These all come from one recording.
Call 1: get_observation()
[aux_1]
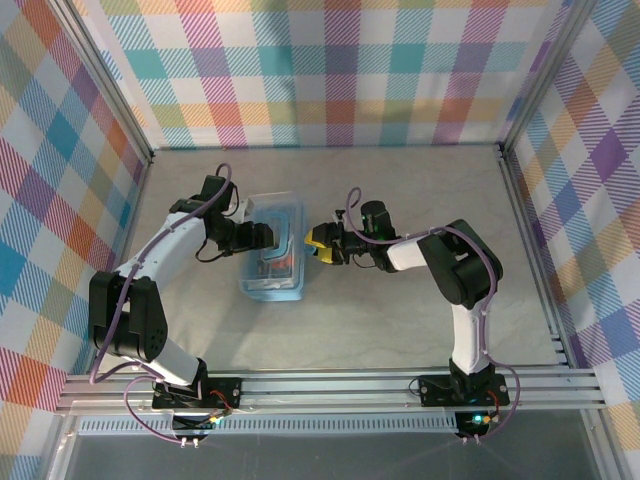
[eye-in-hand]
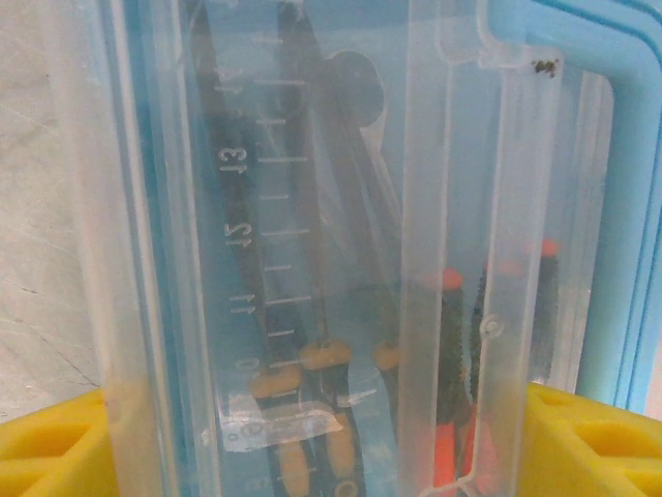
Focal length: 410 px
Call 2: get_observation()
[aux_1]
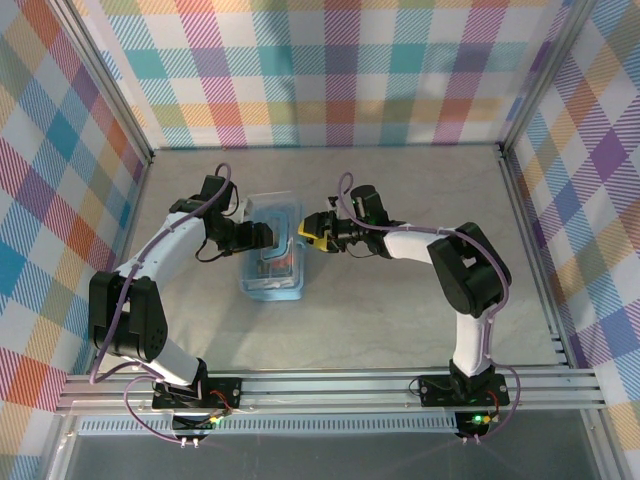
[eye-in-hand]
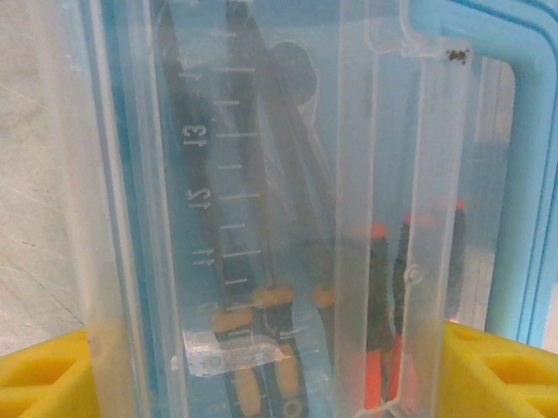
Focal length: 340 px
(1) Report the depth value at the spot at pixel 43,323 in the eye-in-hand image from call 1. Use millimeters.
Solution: 152 millimetres
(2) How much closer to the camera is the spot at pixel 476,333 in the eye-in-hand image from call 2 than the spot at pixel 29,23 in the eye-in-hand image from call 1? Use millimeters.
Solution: 51 millimetres
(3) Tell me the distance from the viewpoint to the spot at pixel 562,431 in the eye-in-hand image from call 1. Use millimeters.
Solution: 67 millimetres
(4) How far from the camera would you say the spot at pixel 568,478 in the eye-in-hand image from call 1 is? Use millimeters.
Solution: 64 millimetres
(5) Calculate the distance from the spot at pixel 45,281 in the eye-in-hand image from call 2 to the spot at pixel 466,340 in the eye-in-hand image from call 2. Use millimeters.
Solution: 167 millimetres
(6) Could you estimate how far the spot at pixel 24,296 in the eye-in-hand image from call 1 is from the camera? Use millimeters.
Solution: 147 millimetres
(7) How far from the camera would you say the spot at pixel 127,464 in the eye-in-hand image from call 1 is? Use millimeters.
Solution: 75 millimetres
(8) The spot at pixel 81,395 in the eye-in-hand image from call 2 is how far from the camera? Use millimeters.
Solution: 65 millimetres
